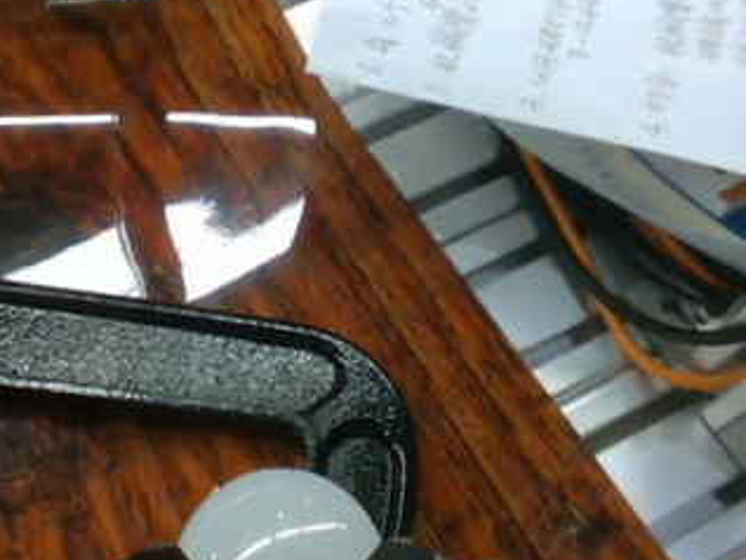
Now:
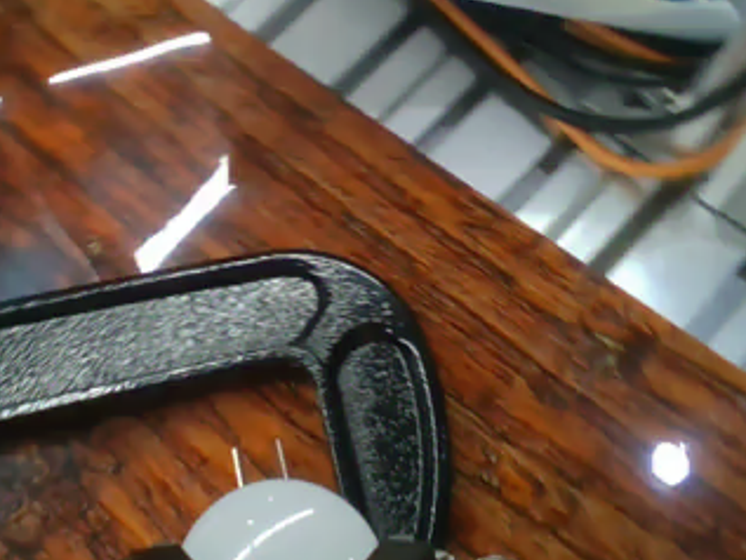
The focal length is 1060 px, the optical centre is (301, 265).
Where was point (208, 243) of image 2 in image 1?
[256, 299]
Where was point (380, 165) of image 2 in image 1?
[427, 283]
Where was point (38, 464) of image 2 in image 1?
[44, 438]
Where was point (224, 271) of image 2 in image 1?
[262, 329]
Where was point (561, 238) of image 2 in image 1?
[566, 406]
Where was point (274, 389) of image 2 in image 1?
[269, 448]
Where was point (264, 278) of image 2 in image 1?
[294, 348]
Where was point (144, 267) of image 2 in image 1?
[192, 299]
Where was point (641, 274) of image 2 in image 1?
[627, 463]
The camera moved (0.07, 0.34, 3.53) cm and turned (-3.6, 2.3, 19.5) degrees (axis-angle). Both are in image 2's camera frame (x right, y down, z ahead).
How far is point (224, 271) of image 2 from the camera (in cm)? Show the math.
Match in image 1: (262, 329)
Lens distortion: small
Corrected for the turn = (262, 329) rotated by (3.6, -2.3, -19.5) degrees = (233, 280)
Disparity in x = 233 - 224 = 9 px, too small to triangulate
Depth ≈ 37.2 cm
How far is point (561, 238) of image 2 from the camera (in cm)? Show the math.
Match in image 1: (566, 406)
Lens distortion: small
Corrected for the turn = (566, 406) rotated by (3.6, -2.3, -19.5) degrees = (541, 251)
Disparity in x = 541 - 561 = -20 px
Pixels from centre = 541 - 301 = 240 px
Depth = (focal length × move right - pixels from centre × move ahead) / disparity = (1060 × 0.07 - 240 × 3.53) / (-20) = (74.2 - 847.2) / (-20) = -773 / (-20) = 38.6 cm
